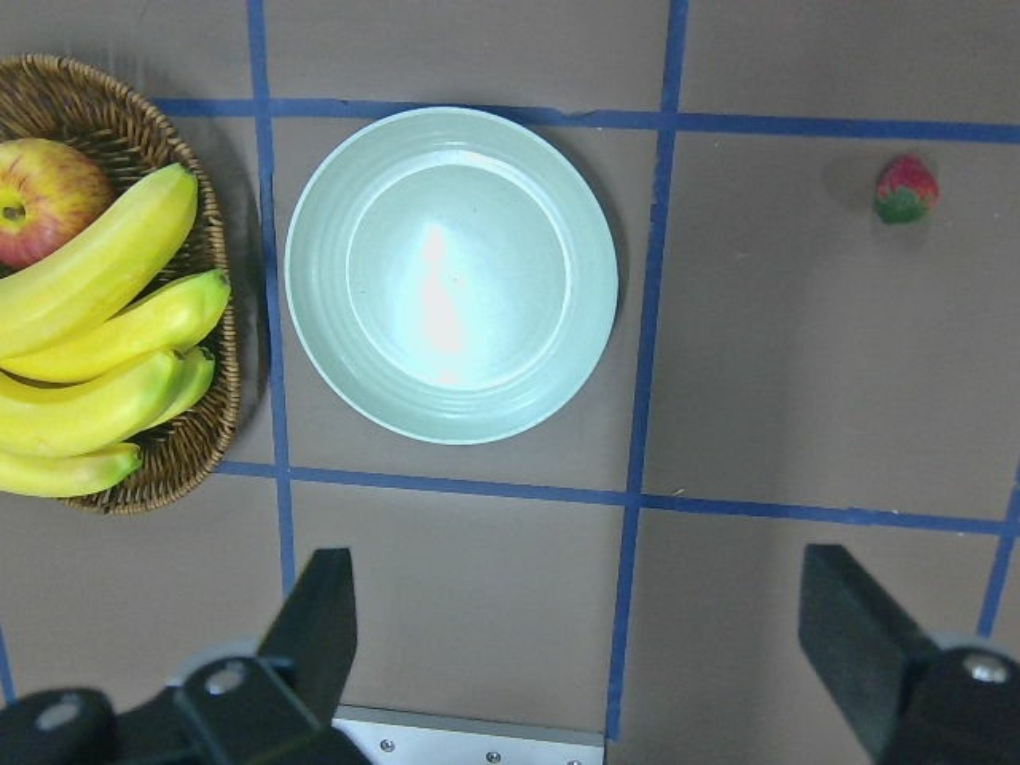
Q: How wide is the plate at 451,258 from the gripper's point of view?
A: Probably around 19 centimeters.
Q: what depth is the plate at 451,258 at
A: Roughly 45 centimeters.
